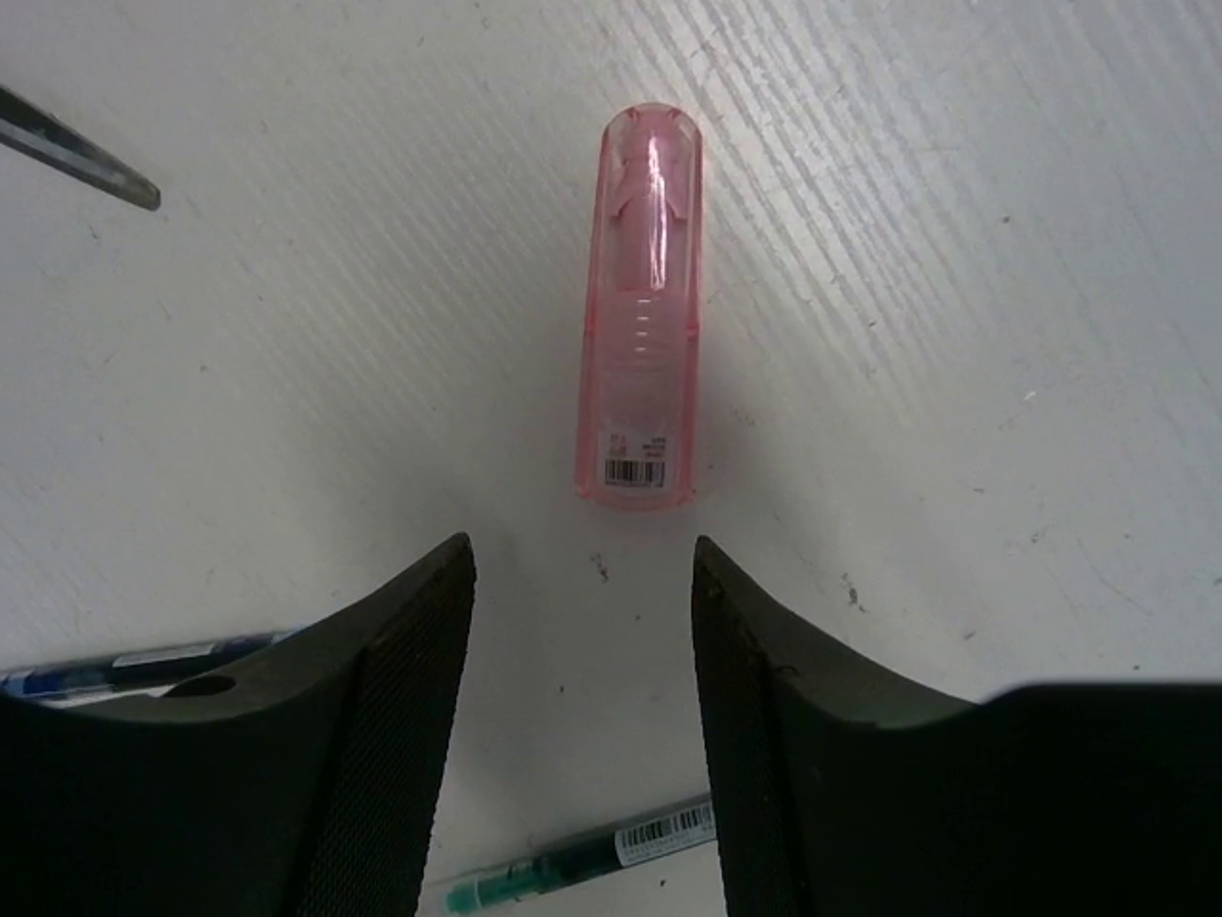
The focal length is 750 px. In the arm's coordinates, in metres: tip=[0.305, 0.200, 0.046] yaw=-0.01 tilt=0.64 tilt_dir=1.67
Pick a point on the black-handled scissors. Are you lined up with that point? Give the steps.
Black-handled scissors: pixel (31, 132)
Where the gripper would land if it went straight down: (597, 503)
Offset right in the picture ≈ -0.128 m
Offset up in the picture ≈ 0.085 m
Picture right, in the arm's axes = (cos(yaw), sin(yaw)) = (cos(-0.01), sin(-0.01)) = (1.000, -0.010)
Picture up, in the arm's axes = (-sin(yaw), cos(yaw)) = (0.010, 1.000)
Move = offset right · picture right + offset up · picture up = -0.128 · (1.000, -0.010) + 0.085 · (0.010, 1.000) = (-0.127, 0.086) m
Goal = tip + move = (0.305, 0.200) + (-0.127, 0.086) = (0.178, 0.286) m
Distance to move = √((-0.127)² + 0.086²) = 0.153 m
Lined up (within 0.02 m)? 0.153 ≥ 0.02, so no
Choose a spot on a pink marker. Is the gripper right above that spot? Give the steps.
Pink marker: pixel (642, 300)
Where the gripper would land if it went straight down: (597, 503)
Offset right in the picture ≈ 0.011 m
Offset up in the picture ≈ 0.049 m
Picture right, in the arm's axes = (cos(yaw), sin(yaw)) = (cos(-0.01), sin(-0.01)) = (1.000, -0.010)
Picture up, in the arm's axes = (-sin(yaw), cos(yaw)) = (0.010, 1.000)
Move = offset right · picture right + offset up · picture up = 0.011 · (1.000, -0.010) + 0.049 · (0.010, 1.000) = (0.011, 0.049) m
Goal = tip + move = (0.305, 0.200) + (0.011, 0.049) = (0.316, 0.249) m
Distance to move = √(0.011² + 0.049²) = 0.050 m
Lined up (within 0.02 m)? 0.050 ≥ 0.02, so no
